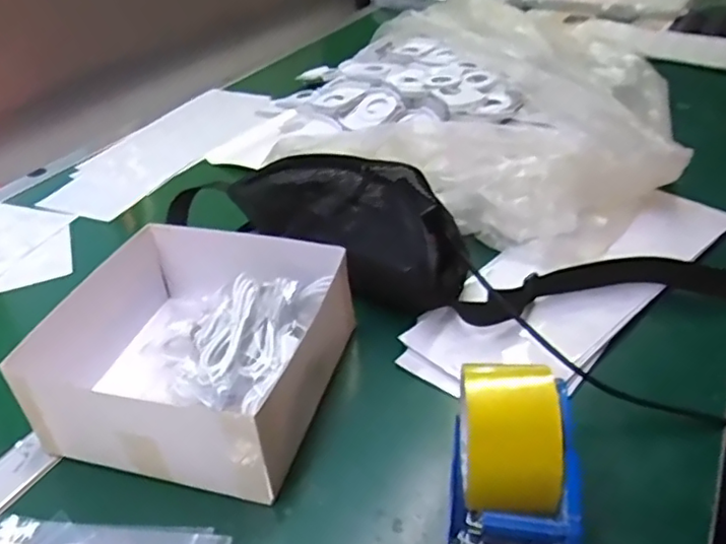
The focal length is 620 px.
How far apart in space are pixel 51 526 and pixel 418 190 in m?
0.434

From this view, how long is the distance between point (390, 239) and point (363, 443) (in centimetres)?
20.4

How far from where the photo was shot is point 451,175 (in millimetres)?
722

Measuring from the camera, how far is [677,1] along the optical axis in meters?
1.467

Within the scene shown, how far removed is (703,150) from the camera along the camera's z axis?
0.973 meters

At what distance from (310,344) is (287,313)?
46 millimetres

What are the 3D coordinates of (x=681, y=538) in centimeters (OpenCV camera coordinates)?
(21.8, 18.2, 42.8)

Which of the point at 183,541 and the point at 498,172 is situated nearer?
the point at 183,541

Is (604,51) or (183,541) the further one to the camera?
(604,51)

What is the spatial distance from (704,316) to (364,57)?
2.196 feet

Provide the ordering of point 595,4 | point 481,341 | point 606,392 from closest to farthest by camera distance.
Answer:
1. point 606,392
2. point 481,341
3. point 595,4

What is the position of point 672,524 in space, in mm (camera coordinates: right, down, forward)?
(216, 176, 437)

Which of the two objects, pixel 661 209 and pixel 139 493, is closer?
pixel 139 493

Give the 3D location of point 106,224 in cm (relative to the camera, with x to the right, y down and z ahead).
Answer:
(-33.1, -6.1, 79.1)

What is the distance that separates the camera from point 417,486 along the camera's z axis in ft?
1.485

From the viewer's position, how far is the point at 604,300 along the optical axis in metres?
0.589

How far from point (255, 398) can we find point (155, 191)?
48.9cm

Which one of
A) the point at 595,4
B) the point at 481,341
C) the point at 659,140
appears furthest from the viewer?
the point at 595,4

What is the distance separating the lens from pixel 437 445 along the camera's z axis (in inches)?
18.96

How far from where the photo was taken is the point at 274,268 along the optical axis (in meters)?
0.575

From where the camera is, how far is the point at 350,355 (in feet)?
1.842

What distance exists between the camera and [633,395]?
487 millimetres

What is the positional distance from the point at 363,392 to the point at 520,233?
0.264 meters
